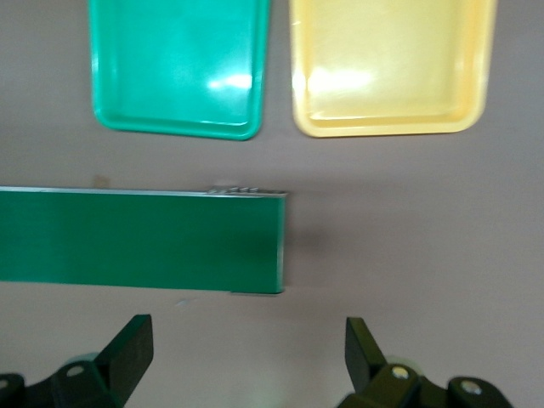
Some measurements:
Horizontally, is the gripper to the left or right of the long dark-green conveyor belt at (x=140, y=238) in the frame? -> right
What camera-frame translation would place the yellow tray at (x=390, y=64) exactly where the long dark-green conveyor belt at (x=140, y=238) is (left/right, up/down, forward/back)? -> left: 369 mm, down: 256 mm, forward: 12 mm
